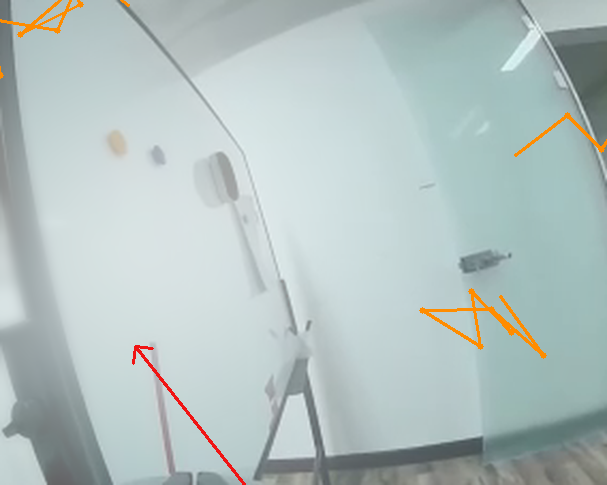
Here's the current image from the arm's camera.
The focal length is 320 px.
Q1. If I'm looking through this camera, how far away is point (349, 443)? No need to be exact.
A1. Approx. 165 cm.

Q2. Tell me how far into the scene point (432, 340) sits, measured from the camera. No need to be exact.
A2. Approx. 162 cm.

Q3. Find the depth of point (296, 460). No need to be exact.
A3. Approx. 169 cm.

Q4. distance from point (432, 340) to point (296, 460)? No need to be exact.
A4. Approx. 104 cm.

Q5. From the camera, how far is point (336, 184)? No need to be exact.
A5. Approx. 176 cm.

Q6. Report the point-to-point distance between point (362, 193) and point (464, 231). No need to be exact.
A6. Approx. 53 cm.

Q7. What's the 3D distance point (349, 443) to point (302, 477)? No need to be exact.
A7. Approx. 36 cm.

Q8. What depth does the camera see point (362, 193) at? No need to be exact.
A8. Approx. 173 cm.

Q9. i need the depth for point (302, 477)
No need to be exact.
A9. Approx. 162 cm.

